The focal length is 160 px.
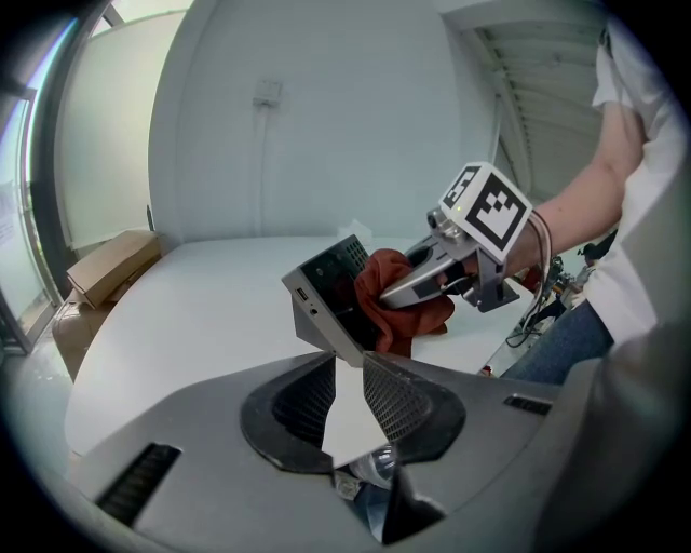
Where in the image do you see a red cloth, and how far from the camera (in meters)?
[375,274], 0.202 meters

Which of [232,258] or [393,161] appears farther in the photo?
[393,161]

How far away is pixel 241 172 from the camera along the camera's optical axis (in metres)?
0.42

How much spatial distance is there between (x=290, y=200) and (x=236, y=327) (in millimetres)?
489

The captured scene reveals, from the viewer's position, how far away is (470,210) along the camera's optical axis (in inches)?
4.49

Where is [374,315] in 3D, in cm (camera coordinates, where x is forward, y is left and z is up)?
(19.7, -3.2, -5.1)

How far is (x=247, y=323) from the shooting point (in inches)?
8.43

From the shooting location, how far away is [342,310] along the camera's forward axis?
0.551ft

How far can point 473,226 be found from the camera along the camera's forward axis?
11.7 centimetres

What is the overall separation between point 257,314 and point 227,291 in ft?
0.32

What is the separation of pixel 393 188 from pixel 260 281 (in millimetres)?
705

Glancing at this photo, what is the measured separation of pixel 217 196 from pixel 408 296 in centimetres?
61.5

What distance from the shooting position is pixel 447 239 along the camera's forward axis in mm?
159

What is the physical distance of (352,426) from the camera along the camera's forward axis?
0.12 meters

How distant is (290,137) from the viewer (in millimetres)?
437

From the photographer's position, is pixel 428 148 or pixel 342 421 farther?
pixel 428 148

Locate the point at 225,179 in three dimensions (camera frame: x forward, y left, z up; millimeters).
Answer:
(405, 395, 304)

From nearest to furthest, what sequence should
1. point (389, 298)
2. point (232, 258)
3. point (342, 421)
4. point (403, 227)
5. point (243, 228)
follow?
point (342, 421)
point (389, 298)
point (232, 258)
point (243, 228)
point (403, 227)
